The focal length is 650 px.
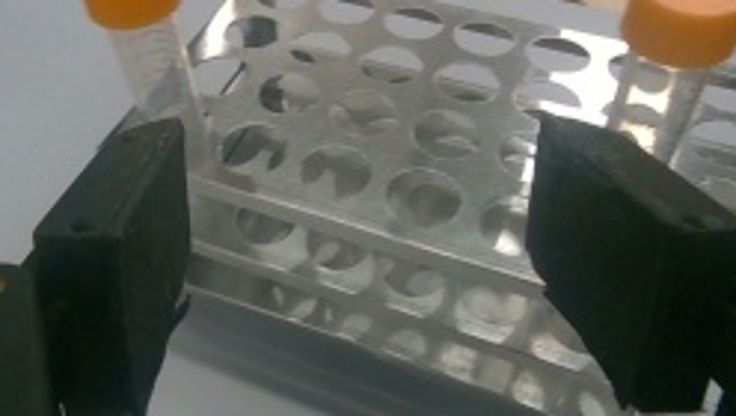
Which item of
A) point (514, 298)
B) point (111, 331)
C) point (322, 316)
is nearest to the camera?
point (111, 331)

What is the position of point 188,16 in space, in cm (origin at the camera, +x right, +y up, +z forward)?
(-9.6, 10.2, 33.2)

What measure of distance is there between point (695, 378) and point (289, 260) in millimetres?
114

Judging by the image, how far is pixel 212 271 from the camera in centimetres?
20.0

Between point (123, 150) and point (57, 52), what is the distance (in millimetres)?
261

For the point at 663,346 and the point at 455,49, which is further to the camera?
the point at 455,49

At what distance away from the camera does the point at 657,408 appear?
85 millimetres

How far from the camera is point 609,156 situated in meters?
0.09

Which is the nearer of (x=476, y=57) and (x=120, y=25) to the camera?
(x=120, y=25)

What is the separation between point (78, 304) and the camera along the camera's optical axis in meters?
0.07

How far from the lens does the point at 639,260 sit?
0.08m

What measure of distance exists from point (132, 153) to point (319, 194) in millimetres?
75

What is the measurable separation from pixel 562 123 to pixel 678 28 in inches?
1.49

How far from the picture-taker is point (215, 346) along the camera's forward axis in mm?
212

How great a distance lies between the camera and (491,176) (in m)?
0.17

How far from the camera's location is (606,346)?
0.09 meters

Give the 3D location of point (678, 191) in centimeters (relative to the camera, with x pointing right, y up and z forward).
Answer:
(3.8, 0.2, 8.3)
